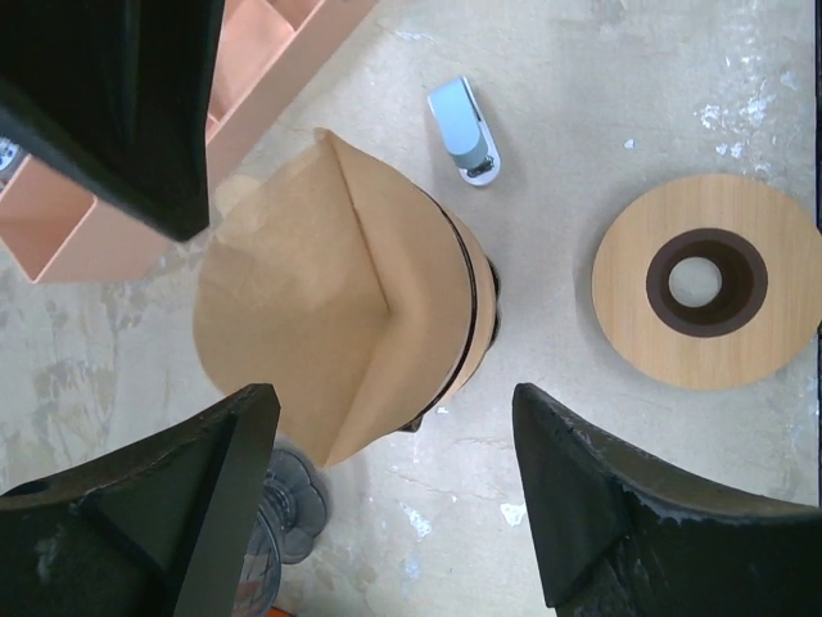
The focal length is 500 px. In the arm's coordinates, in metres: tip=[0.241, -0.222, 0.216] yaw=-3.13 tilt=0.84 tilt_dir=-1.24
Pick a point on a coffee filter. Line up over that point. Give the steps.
Coffee filter: pixel (321, 283)
Going straight down, the gripper lands at: (418, 381)
Gap right in the picture ≈ -0.056 m
Gap up in the picture ≈ 0.035 m
Picture right, in the arm's axes = (cos(yaw), sin(yaw)) = (cos(-3.13), sin(-3.13)) = (-1.000, -0.012)
Picture up, in the arm's axes = (-sin(yaw), cos(yaw)) = (0.012, -1.000)
Move = gap right × picture right + gap up × picture up = -0.056 × (-1.000, -0.012) + 0.035 × (0.012, -1.000) = (0.056, -0.034) m
New position = tip + move = (0.241, -0.222) + (0.056, -0.034) = (0.297, -0.256) m
Length of the move = √(0.056² + (-0.034)²) = 0.066 m
Already lined up (within 0.02 m)? 0.066 ≥ 0.02, so no
